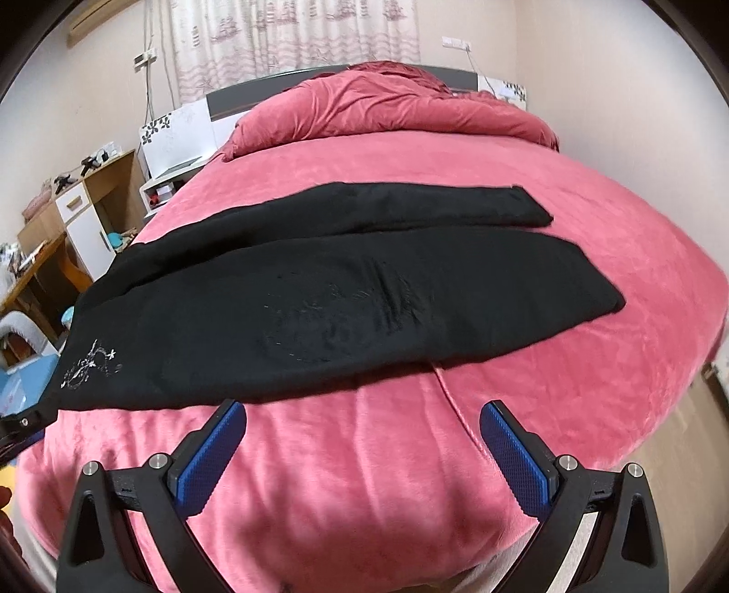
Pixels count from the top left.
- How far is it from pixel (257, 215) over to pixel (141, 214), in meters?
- Going straight from pixel (257, 215) to pixel (141, 214) covers 2.134 m.
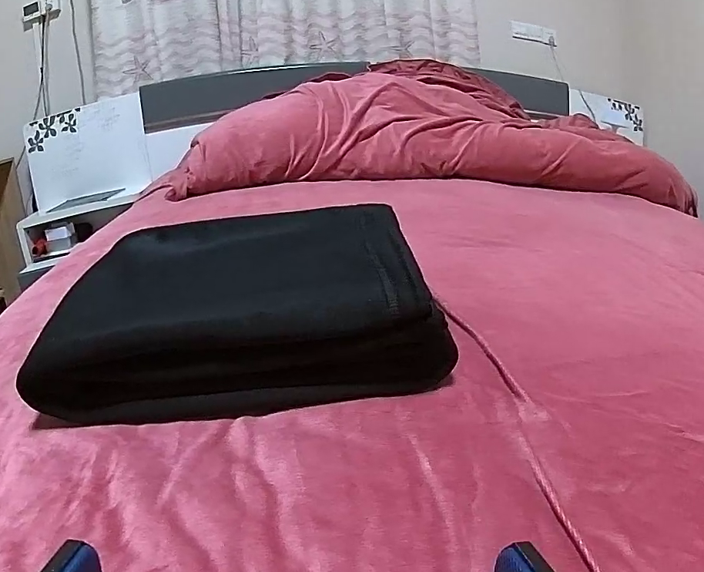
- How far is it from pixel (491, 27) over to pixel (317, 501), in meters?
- Going straight from pixel (491, 27) to pixel (317, 501) covers 2.303 m.
